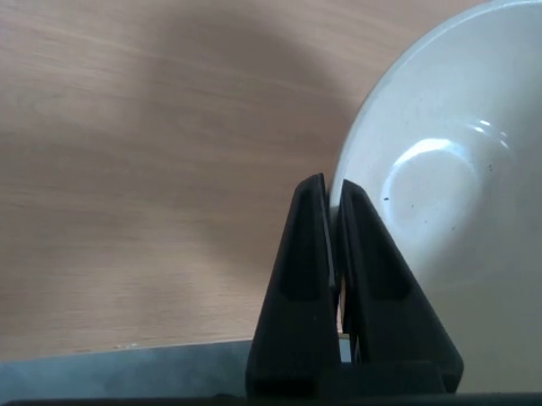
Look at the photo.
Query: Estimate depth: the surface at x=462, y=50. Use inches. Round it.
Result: 5
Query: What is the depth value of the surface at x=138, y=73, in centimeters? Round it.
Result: 17
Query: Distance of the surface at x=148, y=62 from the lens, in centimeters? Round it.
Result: 17
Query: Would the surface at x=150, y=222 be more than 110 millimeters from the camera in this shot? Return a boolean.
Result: true
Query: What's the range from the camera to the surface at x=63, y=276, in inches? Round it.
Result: 5
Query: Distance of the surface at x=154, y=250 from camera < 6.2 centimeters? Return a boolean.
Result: false
